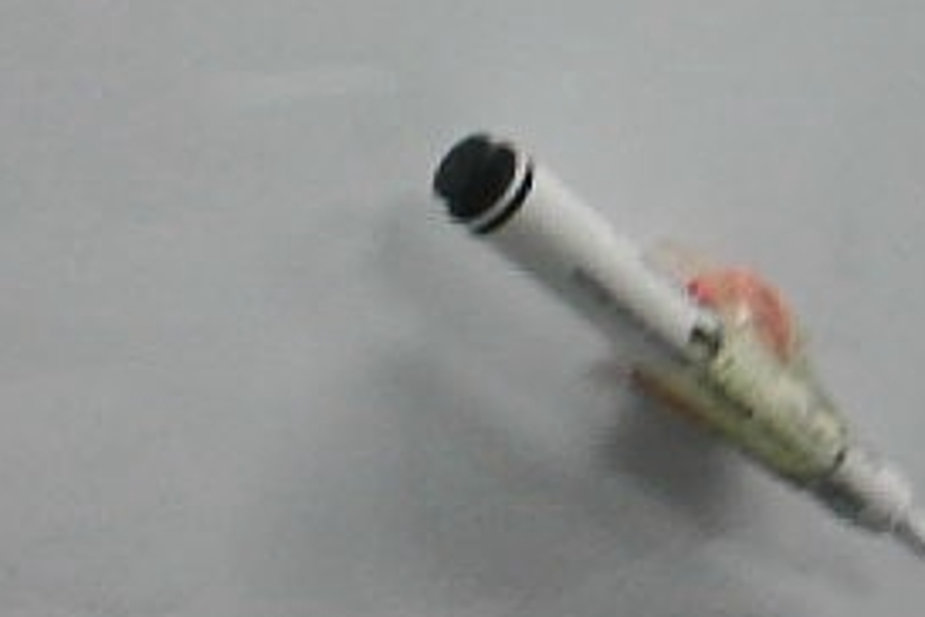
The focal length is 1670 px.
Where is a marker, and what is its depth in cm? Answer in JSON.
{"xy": [703, 357], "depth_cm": 27.5}
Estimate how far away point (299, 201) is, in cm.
25.8
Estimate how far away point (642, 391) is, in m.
0.301
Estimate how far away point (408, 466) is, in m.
0.278
